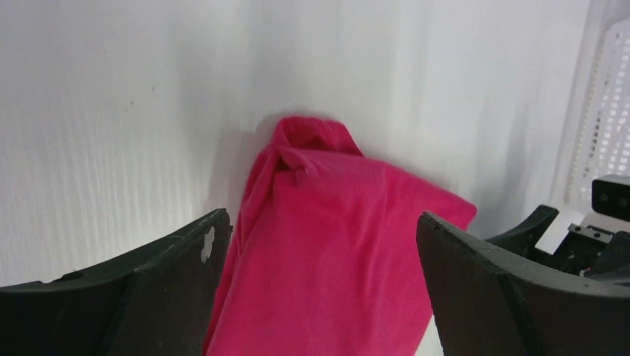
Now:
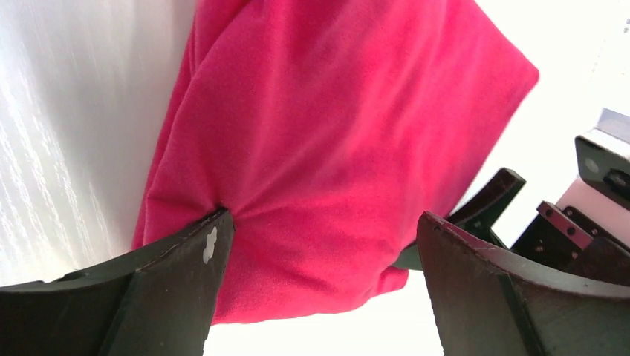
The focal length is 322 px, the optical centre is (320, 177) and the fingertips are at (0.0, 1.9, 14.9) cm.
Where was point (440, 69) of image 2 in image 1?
[390, 218]
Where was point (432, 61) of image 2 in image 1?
[384, 215]
